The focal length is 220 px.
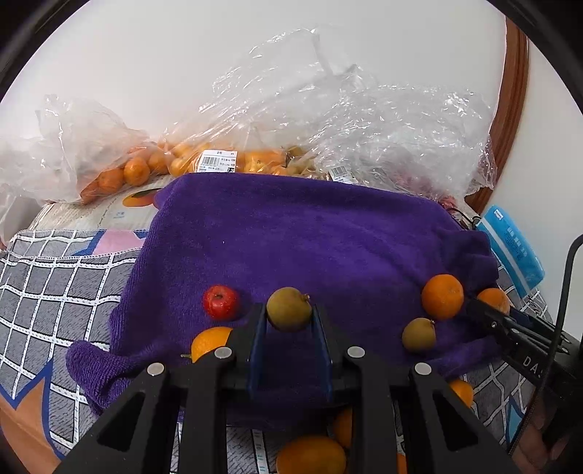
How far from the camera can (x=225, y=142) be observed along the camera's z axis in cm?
25.2

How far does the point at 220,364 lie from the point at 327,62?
31.3 cm

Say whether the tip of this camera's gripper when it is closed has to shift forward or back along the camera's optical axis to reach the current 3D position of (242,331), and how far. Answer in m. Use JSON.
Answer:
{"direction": "back", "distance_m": 0.039}

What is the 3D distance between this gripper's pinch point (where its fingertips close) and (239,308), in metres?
0.032

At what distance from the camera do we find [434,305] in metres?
0.154

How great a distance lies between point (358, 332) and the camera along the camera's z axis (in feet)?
0.485

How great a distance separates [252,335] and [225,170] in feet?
0.713

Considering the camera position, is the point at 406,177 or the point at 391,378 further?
the point at 406,177

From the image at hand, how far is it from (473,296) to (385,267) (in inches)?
4.59

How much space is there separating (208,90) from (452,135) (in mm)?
311

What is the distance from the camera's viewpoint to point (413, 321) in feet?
0.457

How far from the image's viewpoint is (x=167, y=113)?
0.268 meters

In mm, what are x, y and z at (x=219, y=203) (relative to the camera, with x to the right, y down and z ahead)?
(-67, -48, 207)

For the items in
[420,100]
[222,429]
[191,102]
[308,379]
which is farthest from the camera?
[191,102]

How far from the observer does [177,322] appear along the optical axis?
0.417ft

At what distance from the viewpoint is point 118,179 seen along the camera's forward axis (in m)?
0.227

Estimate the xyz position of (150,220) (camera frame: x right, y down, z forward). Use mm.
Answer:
(-144, -34, 202)

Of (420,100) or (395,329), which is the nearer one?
(395,329)

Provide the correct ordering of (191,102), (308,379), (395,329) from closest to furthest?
(308,379) → (395,329) → (191,102)

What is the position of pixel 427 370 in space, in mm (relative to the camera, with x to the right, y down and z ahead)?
(51, 43, 62)

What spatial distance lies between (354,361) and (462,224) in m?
0.370

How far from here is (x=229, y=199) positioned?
0.212 metres

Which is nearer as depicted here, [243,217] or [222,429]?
[222,429]

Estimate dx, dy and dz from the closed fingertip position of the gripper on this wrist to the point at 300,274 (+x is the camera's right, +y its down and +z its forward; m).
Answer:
(0.011, -0.018, 0.049)

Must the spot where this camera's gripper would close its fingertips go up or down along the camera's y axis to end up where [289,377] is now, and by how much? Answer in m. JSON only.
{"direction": "down", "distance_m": 0.039}

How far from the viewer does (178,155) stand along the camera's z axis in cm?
26.2
